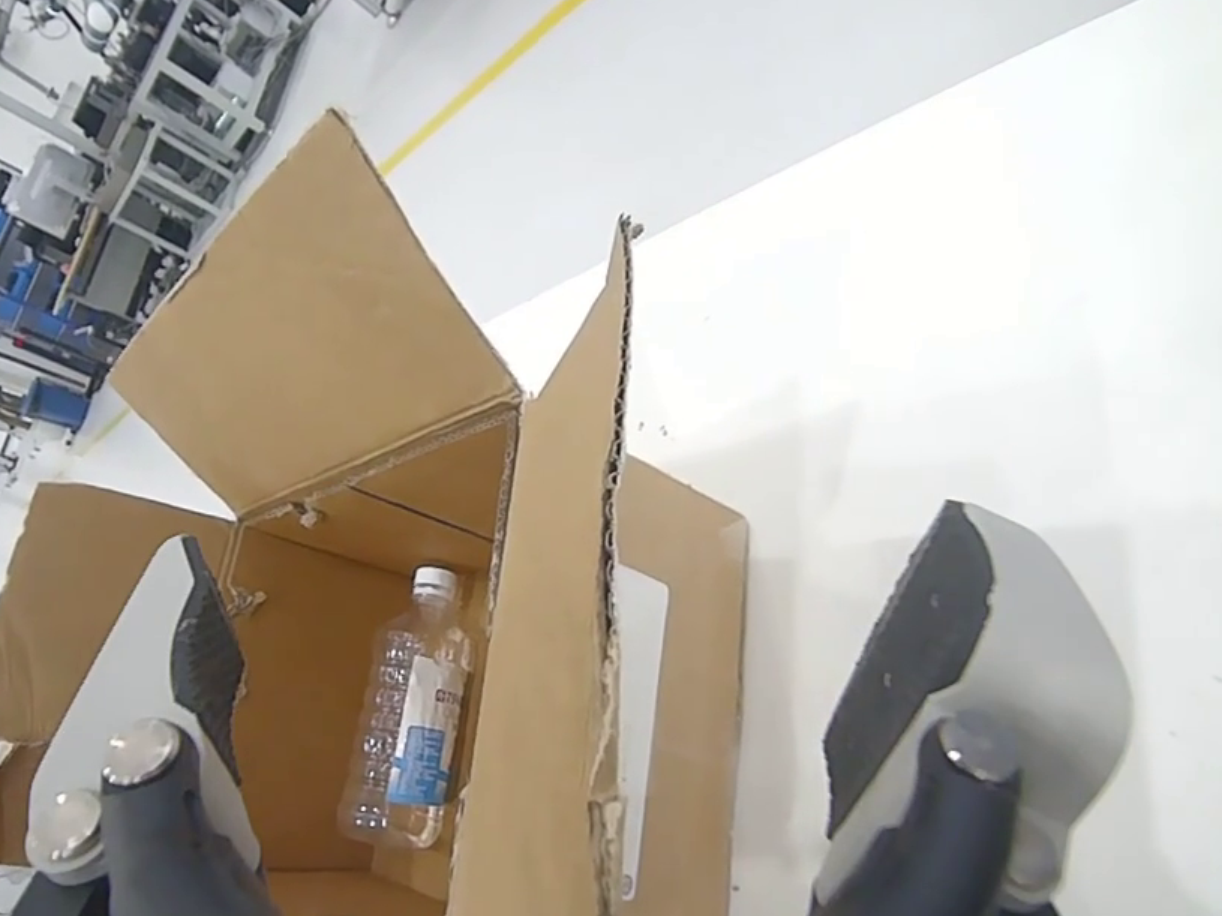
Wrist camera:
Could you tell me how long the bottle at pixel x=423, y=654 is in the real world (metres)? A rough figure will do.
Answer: 0.18 m.
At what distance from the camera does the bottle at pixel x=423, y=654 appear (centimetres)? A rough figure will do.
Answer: 47 cm.
